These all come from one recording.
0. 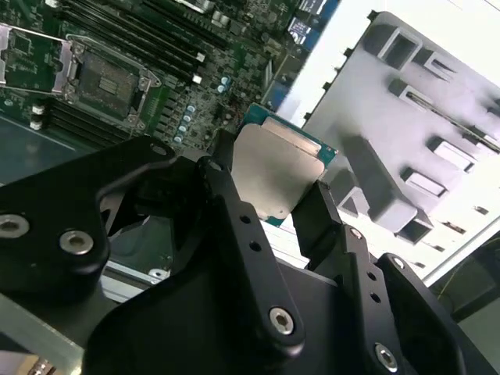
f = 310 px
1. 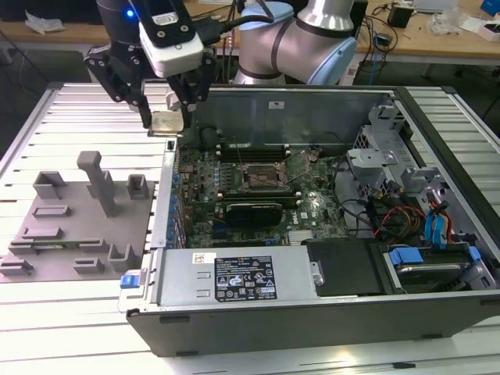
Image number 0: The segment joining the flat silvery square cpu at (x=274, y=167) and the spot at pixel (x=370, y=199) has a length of 0.174 metres.
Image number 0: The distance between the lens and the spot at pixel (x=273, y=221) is 0.159 metres.
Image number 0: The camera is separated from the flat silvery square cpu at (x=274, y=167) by 0.142 metres.
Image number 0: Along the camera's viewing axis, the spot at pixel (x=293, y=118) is 0.192 metres out.
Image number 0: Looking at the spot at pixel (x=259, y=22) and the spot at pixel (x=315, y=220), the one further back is the spot at pixel (x=259, y=22).
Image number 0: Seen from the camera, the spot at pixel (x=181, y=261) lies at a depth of 0.097 metres.
